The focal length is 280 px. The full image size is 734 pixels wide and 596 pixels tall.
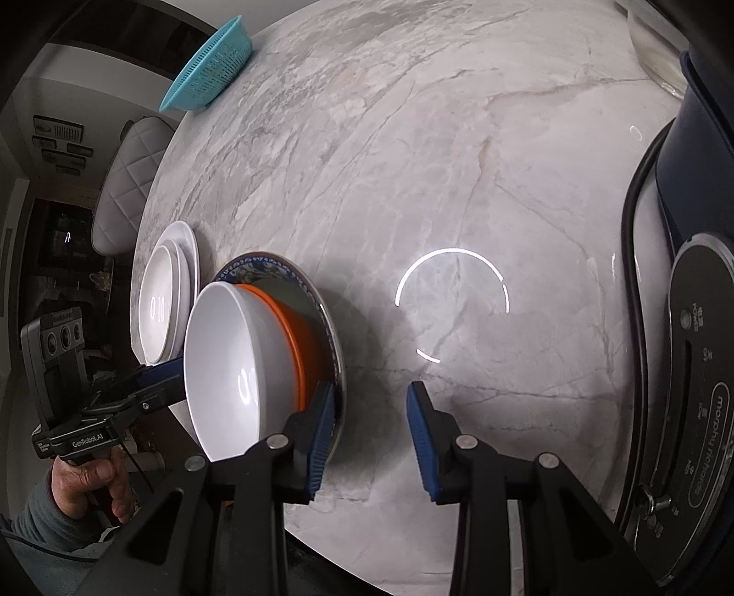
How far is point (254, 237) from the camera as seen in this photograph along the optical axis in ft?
0.769

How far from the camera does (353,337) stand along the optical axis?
17.8cm

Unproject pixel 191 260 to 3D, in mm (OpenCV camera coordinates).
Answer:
(-195, -63, 261)

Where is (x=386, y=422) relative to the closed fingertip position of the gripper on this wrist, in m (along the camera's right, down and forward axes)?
(0.010, 0.028, 0.035)

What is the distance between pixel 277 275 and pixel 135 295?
0.530 meters

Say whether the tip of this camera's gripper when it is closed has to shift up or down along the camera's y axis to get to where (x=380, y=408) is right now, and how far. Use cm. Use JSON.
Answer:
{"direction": "down", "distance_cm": 2.0}

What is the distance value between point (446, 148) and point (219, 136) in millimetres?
352

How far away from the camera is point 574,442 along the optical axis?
4.35 inches

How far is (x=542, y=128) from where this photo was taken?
4.82 inches

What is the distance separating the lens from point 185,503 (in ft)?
0.160

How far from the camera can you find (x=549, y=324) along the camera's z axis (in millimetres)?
124

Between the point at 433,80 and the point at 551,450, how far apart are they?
269 mm

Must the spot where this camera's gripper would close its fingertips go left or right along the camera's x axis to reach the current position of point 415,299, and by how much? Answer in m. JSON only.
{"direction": "right", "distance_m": 0.026}

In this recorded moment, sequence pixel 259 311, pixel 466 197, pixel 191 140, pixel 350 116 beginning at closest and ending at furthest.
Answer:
pixel 259 311
pixel 466 197
pixel 350 116
pixel 191 140

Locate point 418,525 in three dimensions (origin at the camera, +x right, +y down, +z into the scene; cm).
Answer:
(3.3, 13.9, 14.8)

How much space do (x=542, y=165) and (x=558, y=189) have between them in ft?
0.061

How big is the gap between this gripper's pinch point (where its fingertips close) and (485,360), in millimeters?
63

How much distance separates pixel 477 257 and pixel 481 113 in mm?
107

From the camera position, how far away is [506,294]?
0.136 meters

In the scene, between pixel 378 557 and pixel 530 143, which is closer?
pixel 530 143

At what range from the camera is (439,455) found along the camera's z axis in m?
0.074

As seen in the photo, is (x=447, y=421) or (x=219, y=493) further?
(x=447, y=421)

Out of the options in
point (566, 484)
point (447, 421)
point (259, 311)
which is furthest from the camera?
point (259, 311)

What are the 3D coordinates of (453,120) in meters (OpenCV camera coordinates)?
(0.058, -0.135, 0.152)

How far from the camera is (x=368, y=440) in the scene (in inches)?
6.67

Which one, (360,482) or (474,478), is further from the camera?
(360,482)

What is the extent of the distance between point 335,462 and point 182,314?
0.212 m
